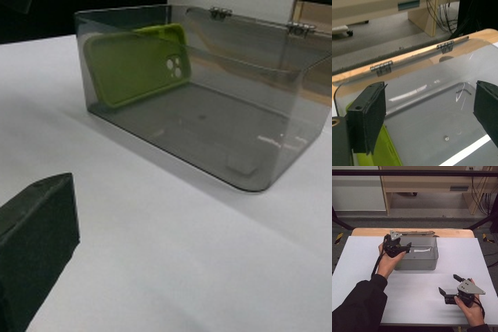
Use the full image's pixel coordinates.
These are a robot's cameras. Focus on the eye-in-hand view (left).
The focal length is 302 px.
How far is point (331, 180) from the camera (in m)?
0.26
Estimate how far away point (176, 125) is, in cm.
25.2
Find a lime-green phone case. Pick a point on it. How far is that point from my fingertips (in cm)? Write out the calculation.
Where the fingertips would meet: at (210, 183), depth ≈ 11.2 cm
Lime-green phone case: at (136, 65), depth ≈ 25.2 cm
Ahead = object depth − fingertip depth = 25.2 − 11.2 = 14.0 cm
Right of the fingertips ≈ -5.1 cm
Down from the fingertips ≈ -9.0 cm
Distance = √(ahead² + right² + down²) = √(14.0² + (-5.1)² + (-9.0)²) = 17.4 cm
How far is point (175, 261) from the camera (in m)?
0.18
